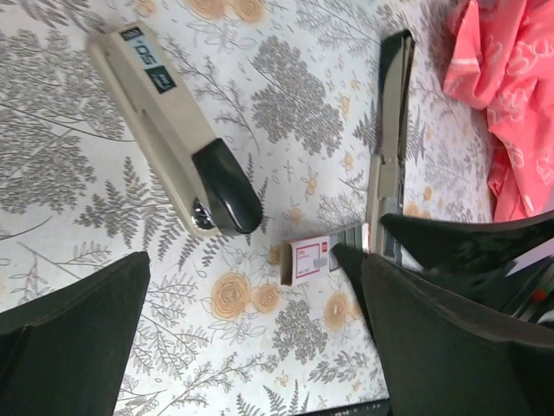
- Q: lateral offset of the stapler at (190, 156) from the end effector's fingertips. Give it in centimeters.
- 4.1 cm to the left
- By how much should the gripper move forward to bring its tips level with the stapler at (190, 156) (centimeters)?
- 8.7 cm
